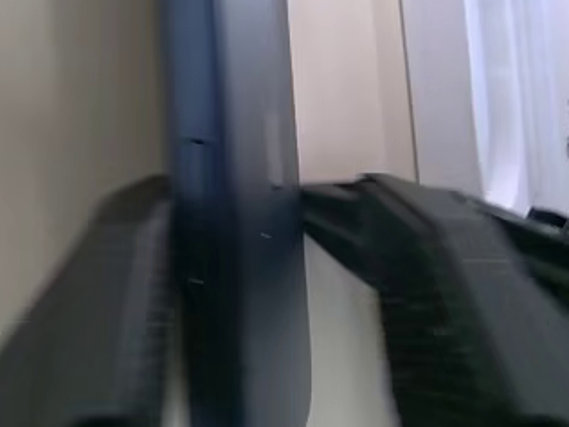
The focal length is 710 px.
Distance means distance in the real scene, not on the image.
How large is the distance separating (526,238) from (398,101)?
0.071 metres

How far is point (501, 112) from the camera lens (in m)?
0.296

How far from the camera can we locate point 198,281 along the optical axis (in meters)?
0.087

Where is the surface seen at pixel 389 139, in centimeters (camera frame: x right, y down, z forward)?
(3.3, -2.4, 23.0)

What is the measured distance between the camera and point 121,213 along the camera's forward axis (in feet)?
0.259

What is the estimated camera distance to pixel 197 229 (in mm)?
86

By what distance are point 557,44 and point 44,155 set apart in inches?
12.18

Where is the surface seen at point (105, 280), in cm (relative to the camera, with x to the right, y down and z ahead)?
(-1.7, 0.6, 6.7)

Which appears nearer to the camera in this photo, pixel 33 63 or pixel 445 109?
pixel 33 63

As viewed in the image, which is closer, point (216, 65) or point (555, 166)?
point (216, 65)

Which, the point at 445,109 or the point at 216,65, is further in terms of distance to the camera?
the point at 445,109

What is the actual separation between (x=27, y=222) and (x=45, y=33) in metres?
0.031

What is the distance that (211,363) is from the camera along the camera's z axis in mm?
90

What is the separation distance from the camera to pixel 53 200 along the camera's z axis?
0.369 feet

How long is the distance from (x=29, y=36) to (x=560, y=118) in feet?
1.009

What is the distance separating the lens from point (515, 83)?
309mm

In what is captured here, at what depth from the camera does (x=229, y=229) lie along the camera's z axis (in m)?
0.088

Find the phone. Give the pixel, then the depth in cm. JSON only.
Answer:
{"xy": [231, 242], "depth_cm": 8.9}
